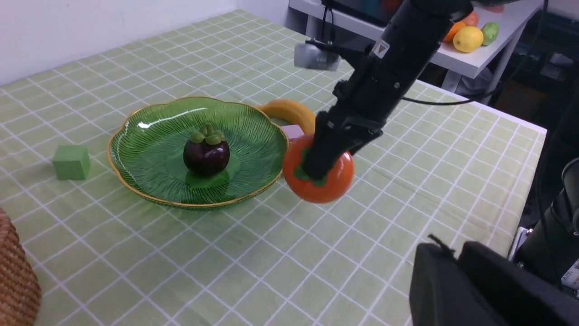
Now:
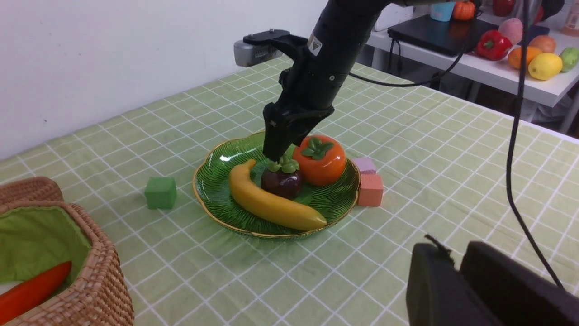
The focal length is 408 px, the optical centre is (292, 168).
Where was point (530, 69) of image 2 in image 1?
[454, 41]
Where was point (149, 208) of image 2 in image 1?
[59, 179]
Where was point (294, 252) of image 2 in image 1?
[220, 221]
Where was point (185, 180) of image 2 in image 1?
[100, 148]
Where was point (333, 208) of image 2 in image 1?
[261, 176]
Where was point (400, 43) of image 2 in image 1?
[332, 11]
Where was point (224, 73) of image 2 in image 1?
[145, 34]
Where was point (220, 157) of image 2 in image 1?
[138, 124]
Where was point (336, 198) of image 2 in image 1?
[265, 166]
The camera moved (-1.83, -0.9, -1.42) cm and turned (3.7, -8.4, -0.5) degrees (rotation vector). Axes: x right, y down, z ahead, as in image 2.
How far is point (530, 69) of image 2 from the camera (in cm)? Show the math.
In image 1: (454, 41)
Lens distortion: small
With the camera's turn undone = (454, 41) rotated by (-3.7, 8.4, 0.5) degrees = (525, 63)
Disparity in y = 63 - 69 = -6 px, too small to triangulate
Estimated depth ≈ 99.8 cm
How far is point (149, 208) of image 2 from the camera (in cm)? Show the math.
In image 1: (59, 179)
Lens distortion: small
With the camera's turn undone = (59, 179) rotated by (-3.7, 8.4, 0.5) degrees = (132, 202)
Disparity in x = 132 - 149 = -17 px
Pixels from centre = 132 - 292 = -160 px
Depth = (focal length · move right - pixels from centre · move ahead) / disparity = (408 · (-1.83) - (-160) · (-1.42)) / (-17) = (-746.64 - 227.2) / (-17) = -973.84 / (-17) = 57.3 cm
